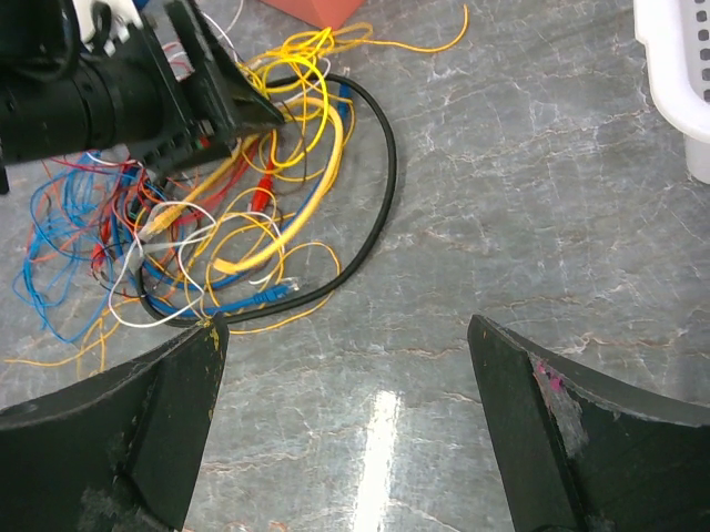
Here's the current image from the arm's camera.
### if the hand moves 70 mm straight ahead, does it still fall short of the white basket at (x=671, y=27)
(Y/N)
Y

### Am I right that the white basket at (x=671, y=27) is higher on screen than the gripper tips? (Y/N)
Y

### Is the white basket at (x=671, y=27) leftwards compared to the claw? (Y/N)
N

